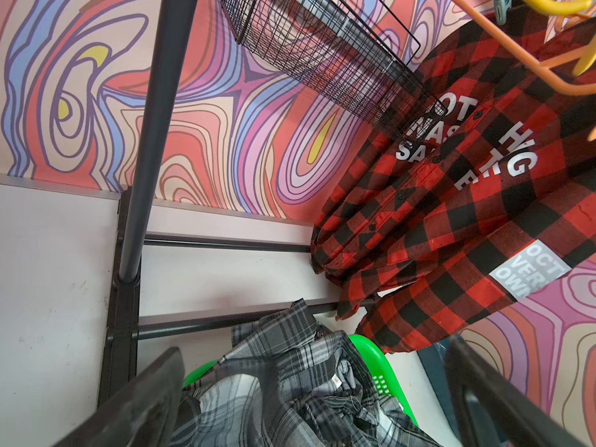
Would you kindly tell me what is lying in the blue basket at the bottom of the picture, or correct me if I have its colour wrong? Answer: Green
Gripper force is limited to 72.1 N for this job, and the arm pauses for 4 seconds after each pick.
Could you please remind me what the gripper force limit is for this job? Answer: The gripper force limit is 72.1 N.
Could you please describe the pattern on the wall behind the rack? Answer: Colourful psychedelic swirls
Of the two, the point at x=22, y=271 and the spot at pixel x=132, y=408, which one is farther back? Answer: The point at x=22, y=271
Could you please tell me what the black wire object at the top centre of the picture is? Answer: Basket
